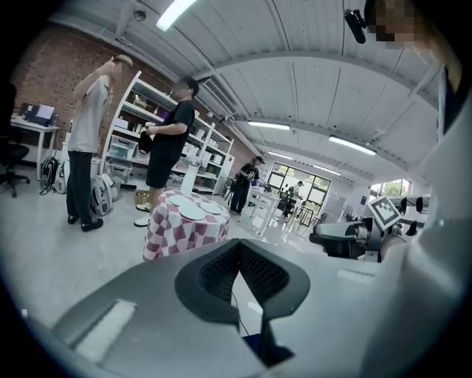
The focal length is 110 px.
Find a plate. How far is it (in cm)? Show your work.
Position in the image: (210, 207)
Endpoints: (199, 205), (221, 210)
Size in pixels = sqrt((221 - 199)**2 + (210 - 205)**2) = 23 px
Physical size ~ 15.5 cm
Distance from the camera = focal length * physical size / size in pixels = 110 * 15.5 / 23 = 74.1 cm
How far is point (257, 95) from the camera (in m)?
2.165
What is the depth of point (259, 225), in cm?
258.3
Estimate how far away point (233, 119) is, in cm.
346.6
